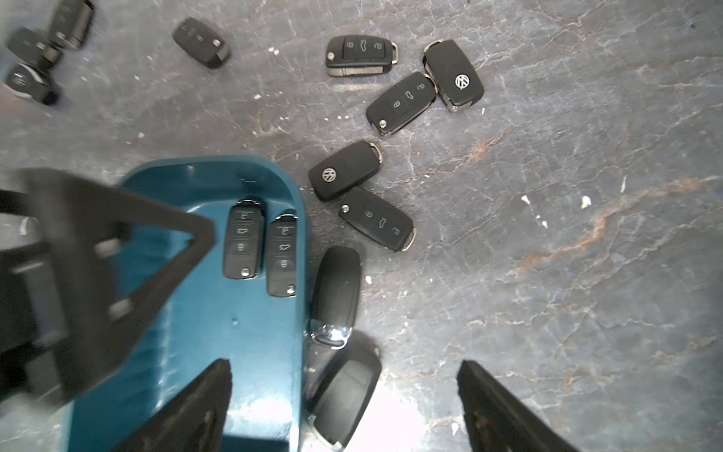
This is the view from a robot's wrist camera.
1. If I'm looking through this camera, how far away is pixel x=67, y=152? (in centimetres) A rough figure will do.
29 centimetres
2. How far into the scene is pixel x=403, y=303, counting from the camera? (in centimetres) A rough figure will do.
22 centimetres
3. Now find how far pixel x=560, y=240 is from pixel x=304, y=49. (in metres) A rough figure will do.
0.30 metres
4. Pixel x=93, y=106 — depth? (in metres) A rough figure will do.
0.29 metres
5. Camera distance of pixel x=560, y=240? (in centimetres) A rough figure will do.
21 centimetres
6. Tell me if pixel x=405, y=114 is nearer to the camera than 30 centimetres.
yes
